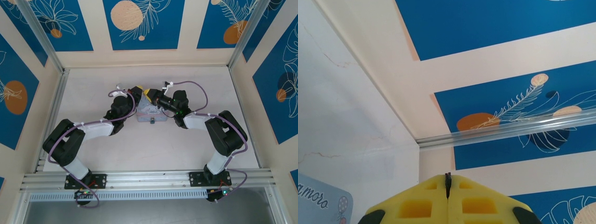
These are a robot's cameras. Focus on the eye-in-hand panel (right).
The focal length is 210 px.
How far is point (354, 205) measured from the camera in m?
0.359

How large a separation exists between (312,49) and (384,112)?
0.824 feet

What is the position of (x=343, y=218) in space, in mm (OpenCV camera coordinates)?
(-114, 116, 224)

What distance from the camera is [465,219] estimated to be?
58 millimetres

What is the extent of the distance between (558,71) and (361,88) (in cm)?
52.4

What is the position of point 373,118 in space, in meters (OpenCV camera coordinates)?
(-0.174, 0.016, 0.484)

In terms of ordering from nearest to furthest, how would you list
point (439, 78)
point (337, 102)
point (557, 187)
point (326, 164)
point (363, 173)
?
point (326, 164) < point (337, 102) < point (363, 173) < point (439, 78) < point (557, 187)

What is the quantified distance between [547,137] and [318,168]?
2.384ft

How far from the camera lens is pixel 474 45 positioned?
489mm

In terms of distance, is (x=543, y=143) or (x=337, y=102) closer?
(x=337, y=102)

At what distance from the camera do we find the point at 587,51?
52.7 cm

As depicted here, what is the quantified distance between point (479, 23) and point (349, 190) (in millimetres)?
417

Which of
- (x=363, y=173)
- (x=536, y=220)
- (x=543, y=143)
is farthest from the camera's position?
(x=543, y=143)

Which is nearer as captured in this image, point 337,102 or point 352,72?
point 337,102

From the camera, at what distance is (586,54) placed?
535 mm

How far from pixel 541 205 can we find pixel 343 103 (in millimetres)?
636

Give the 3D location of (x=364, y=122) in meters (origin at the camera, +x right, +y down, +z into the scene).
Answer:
(-0.178, 0.024, 0.444)

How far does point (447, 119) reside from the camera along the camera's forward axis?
735mm

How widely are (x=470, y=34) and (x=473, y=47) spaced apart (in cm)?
3.8

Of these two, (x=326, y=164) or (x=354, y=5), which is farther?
(x=354, y=5)

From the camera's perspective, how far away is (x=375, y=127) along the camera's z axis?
0.488 meters

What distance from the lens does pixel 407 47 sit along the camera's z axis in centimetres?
47.8

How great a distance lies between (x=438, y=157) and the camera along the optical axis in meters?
0.808
